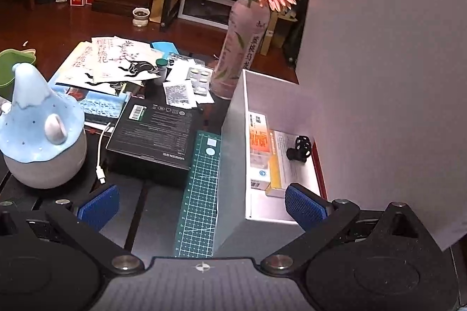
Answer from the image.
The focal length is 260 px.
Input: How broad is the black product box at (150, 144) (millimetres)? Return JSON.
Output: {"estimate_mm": 99}
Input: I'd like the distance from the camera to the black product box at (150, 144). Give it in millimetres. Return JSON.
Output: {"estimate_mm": 300}
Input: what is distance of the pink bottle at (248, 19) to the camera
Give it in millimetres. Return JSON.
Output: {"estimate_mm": 366}
